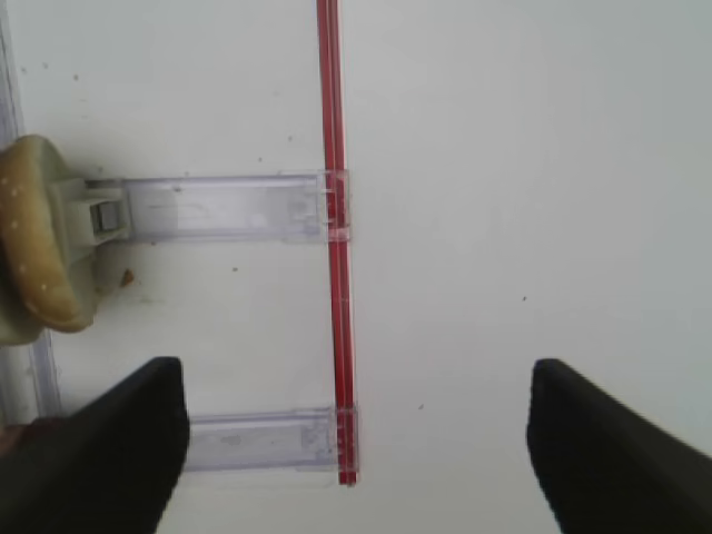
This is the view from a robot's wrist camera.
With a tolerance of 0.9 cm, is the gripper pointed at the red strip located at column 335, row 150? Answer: no
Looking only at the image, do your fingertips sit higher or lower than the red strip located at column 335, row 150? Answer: lower
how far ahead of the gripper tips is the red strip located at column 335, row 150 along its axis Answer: about 7.3 in
